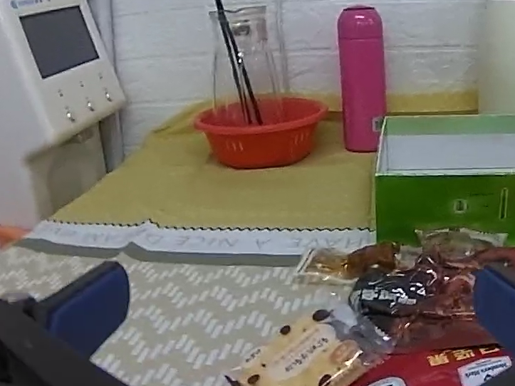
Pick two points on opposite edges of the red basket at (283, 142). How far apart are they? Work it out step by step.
Physical size ~ 14.2 cm
Edges: (209, 143), (316, 126)
Size in the image = sqrt((316 - 209)**2 + (143 - 126)**2) = 108 px
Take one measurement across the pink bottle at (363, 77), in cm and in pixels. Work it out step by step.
Physical size ~ 6.1 cm
Edges: (340, 79), (384, 77)
Size in the image = sqrt((384 - 340)**2 + (79 - 77)**2) = 44 px
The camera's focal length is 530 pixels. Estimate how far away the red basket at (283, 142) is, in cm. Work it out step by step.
Depth = focal length * physical size / size in the image = 530 * 14.2 / 108 = 69.7 cm
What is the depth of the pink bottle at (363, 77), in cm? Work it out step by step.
Depth = focal length * physical size / size in the image = 530 * 6.1 / 44 = 73.5 cm
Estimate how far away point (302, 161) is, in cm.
71.5
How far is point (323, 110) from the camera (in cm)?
73.1
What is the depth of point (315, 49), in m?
0.812
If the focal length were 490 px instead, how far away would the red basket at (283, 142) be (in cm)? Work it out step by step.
Depth = focal length * physical size / size in the image = 490 * 14.2 / 108 = 64.4 cm
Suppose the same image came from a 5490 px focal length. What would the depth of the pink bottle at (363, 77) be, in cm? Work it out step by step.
Depth = focal length * physical size / size in the image = 5490 * 6.1 / 44 = 761.1 cm
